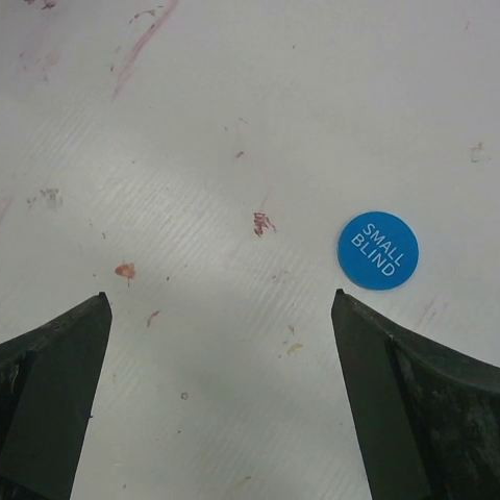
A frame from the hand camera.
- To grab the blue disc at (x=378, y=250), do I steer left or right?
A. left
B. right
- B
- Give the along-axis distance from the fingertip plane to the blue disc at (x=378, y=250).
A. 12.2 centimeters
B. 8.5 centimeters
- B
